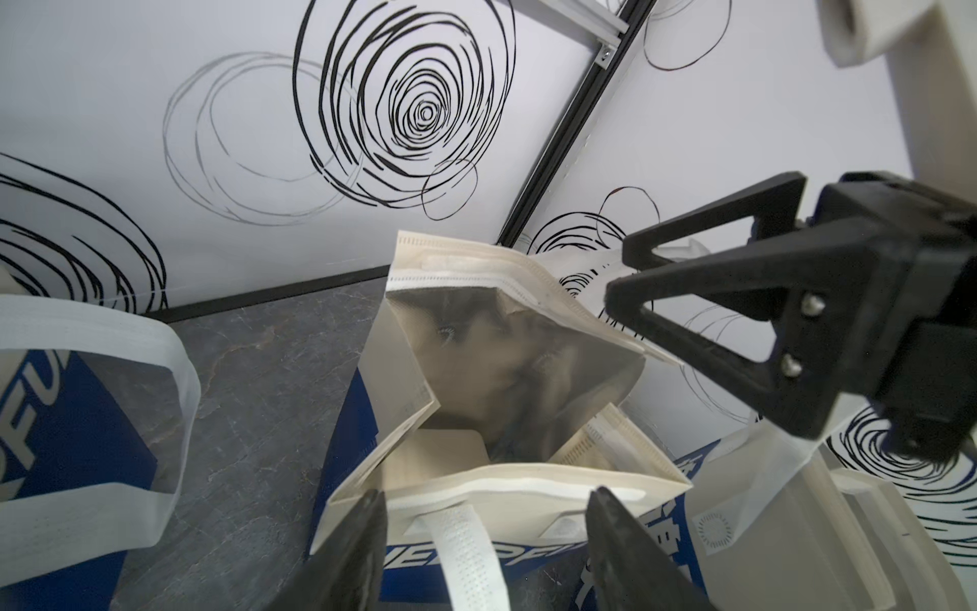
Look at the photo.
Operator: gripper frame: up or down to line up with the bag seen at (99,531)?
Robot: For pointing at the bag seen at (99,531), the required vertical shift in the gripper's frame is down.
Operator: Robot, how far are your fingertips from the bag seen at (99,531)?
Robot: The bag seen at (99,531) is 16.0 cm away.
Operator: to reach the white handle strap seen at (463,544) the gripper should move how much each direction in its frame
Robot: Approximately 0.8 cm left, 4.1 cm down and 1.3 cm forward.
